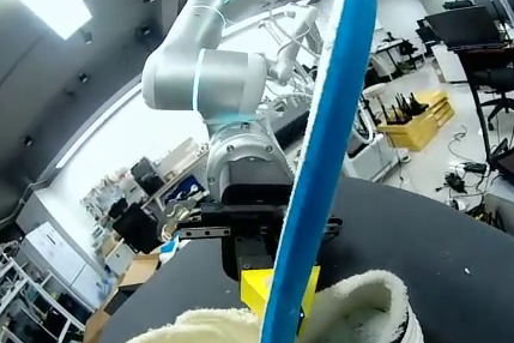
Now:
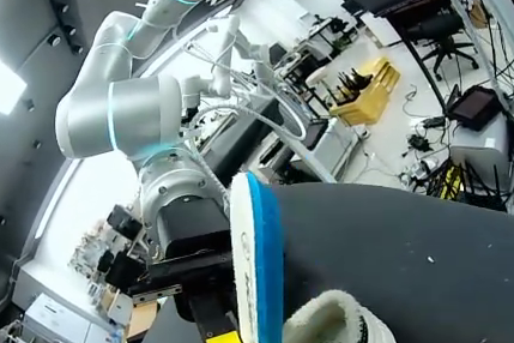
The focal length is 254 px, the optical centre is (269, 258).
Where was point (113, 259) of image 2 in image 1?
[126, 208]
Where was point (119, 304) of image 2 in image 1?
[119, 253]
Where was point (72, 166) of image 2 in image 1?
[112, 108]
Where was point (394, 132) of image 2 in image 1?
[434, 165]
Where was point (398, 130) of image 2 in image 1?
[438, 164]
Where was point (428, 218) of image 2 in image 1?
[470, 236]
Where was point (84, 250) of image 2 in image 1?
[100, 191]
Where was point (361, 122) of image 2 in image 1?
[405, 147]
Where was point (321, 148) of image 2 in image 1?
[361, 159]
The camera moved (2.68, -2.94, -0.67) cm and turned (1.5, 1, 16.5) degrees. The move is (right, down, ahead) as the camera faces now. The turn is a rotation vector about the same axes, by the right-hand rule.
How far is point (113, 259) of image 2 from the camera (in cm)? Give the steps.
Match in image 1: (126, 208)
Lens distortion: too large to triangulate
Depth ≈ 303.8 cm
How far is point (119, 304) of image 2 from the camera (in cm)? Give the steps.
Match in image 1: (119, 253)
Lens distortion: too large to triangulate
Depth ≈ 336.7 cm
